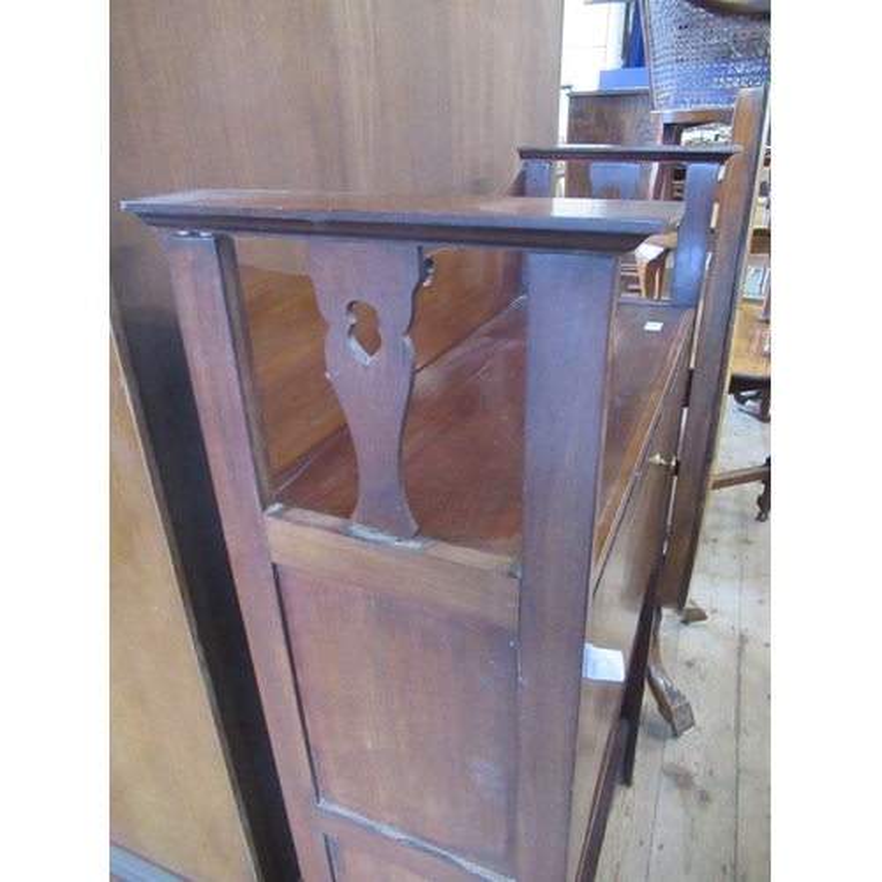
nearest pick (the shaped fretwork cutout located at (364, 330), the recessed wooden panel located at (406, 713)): the recessed wooden panel
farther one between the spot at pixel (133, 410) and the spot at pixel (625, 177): the spot at pixel (625, 177)
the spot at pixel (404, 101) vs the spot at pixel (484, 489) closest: the spot at pixel (484, 489)
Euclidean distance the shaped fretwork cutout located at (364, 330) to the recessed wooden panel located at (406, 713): 32.5 cm
